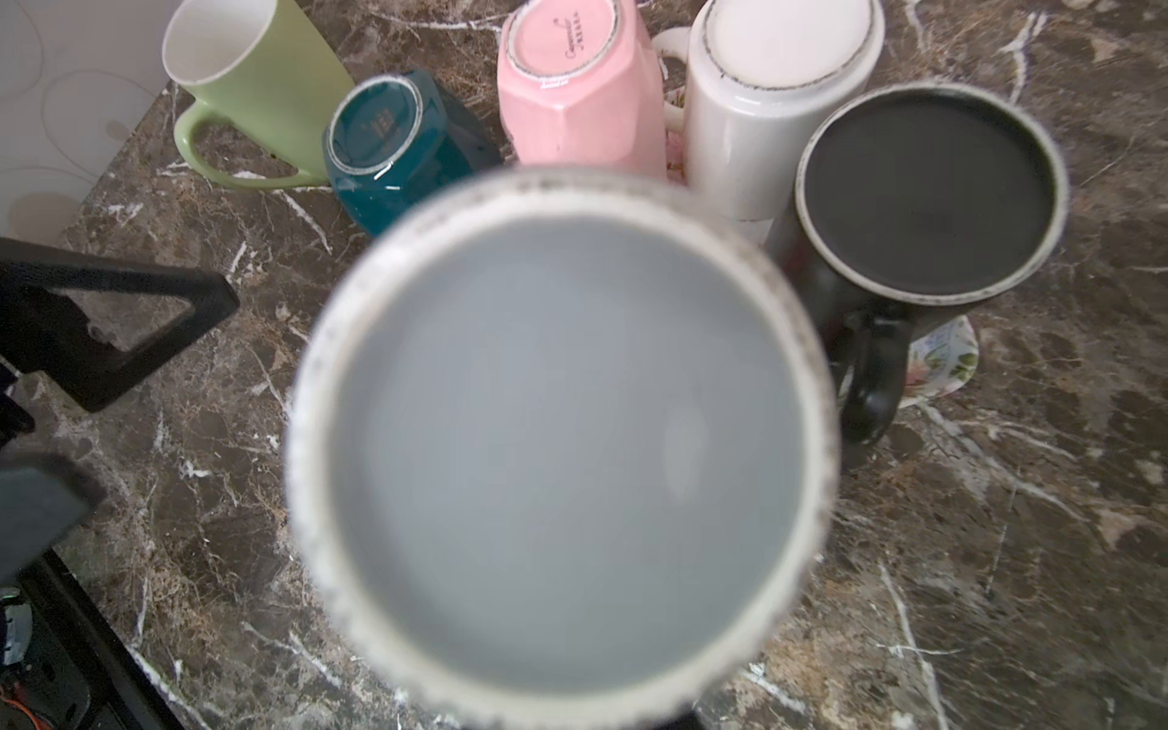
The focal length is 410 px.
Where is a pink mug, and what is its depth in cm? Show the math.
Position in the image: (581, 112)
Edges: (499, 89), (662, 89)
Size in the image = 662 - 499 = 163 px
Real size ~ 7.0 cm
Distance from the camera = focal length * real size / size in the image = 410 * 7.0 / 163 = 17.6 cm
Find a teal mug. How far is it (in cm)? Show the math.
Position in the image: (407, 140)
Edges: (330, 181), (462, 105)
Size in the image = sqrt((462 - 330)**2 + (181 - 105)**2) = 152 px
Real size ~ 6.5 cm
Distance from the camera = focal length * real size / size in the image = 410 * 6.5 / 152 = 17.5 cm
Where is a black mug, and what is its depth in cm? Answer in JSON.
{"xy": [926, 216], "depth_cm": 13.6}
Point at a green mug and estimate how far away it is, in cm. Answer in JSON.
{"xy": [249, 56], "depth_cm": 22.7}
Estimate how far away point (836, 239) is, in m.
0.139
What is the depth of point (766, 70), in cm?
17.5
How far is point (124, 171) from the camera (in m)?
0.400
